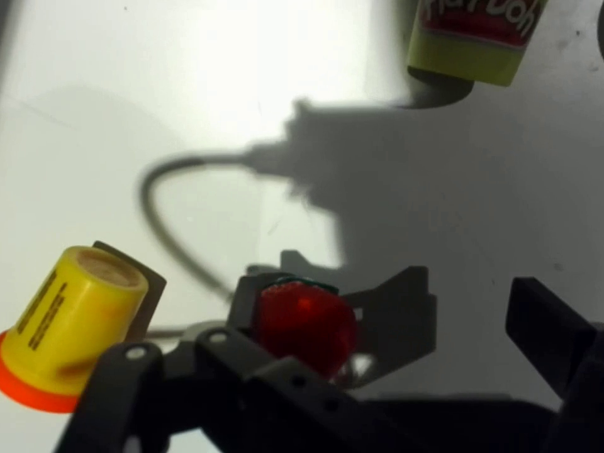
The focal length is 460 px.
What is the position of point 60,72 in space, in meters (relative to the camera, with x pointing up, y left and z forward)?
(0.066, 0.103, 0.196)

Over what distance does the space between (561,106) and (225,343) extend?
0.529ft

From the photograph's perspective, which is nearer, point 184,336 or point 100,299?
point 100,299

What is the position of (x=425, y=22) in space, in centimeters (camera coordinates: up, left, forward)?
(6.7, -4.1, 15.2)

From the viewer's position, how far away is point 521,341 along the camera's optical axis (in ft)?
0.495

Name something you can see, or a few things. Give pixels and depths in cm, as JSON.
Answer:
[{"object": "strawberry", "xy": [306, 323], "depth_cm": 17.2}, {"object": "orange-lidded yellow tub", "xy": [77, 314], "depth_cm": 18.0}]

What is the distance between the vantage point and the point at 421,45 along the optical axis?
15.6cm

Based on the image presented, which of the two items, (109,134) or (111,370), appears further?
(109,134)

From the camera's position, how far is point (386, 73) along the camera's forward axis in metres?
0.187

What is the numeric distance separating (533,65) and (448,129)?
39mm

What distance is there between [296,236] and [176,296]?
0.065 m

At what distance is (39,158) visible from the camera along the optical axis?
0.206 metres

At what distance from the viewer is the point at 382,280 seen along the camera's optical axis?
21.0 centimetres

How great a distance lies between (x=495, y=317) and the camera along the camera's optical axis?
0.688 ft

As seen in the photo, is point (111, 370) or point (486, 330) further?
point (486, 330)

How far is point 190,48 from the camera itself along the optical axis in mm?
190

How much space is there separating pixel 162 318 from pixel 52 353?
53mm

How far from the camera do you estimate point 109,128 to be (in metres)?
0.201
